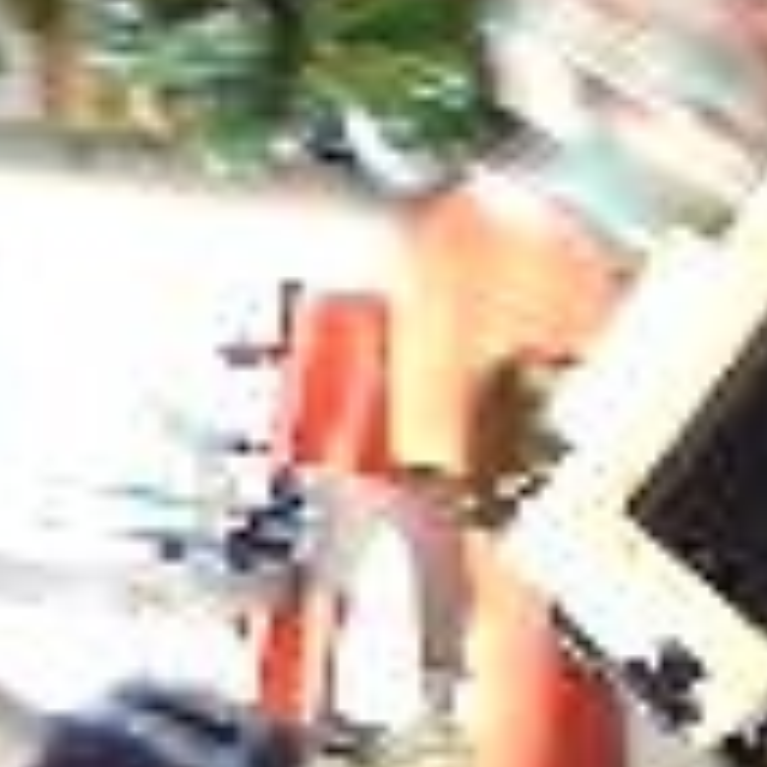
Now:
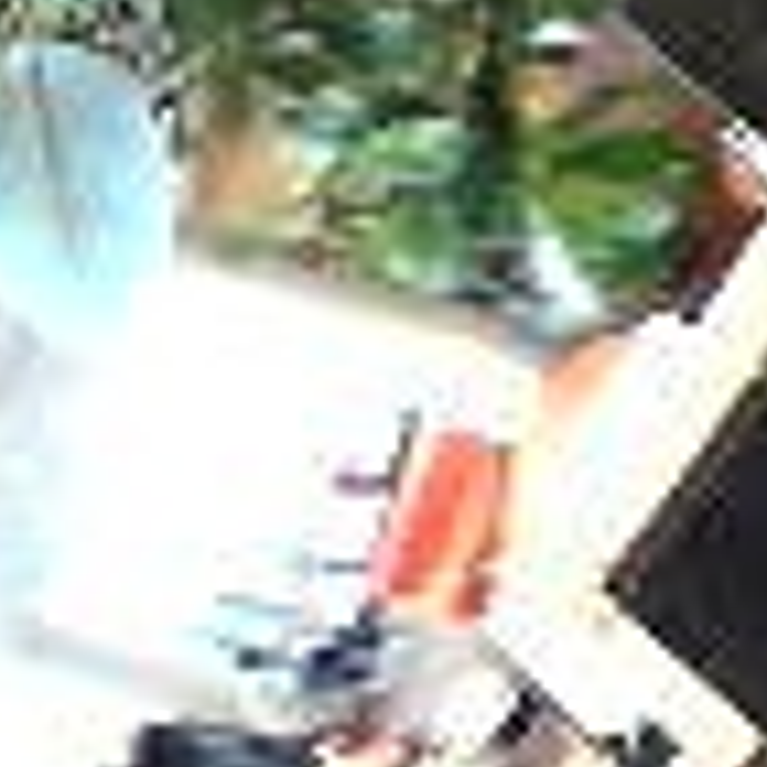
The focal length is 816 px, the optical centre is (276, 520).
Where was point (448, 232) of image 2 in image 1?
[247, 124]
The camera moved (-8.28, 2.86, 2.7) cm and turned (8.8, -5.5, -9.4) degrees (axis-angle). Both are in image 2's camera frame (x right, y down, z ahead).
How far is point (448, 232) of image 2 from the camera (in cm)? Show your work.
Same point in image 1: (247, 124)
Lens distortion: too large to triangulate
Depth ≈ 99.8 cm
